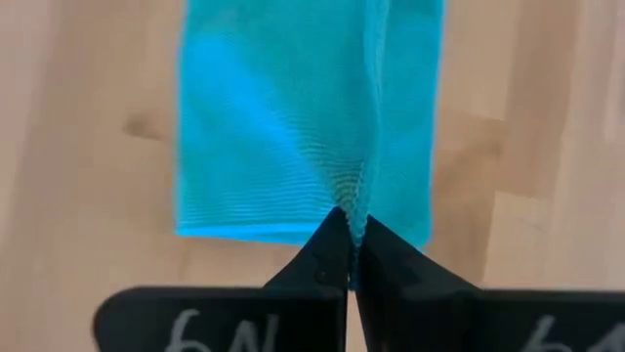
deeper of the point at 204,85 and the point at 584,49:
the point at 584,49
lens-to-point at 404,92 distance:
0.200 m
the point at 469,125 camera depth:
0.214 m
camera-to-point at 265,53 distance:
0.172 m
distance between the point at 204,85 and the point at 33,295:
0.141 m
the point at 596,260 depth value:
0.230 m
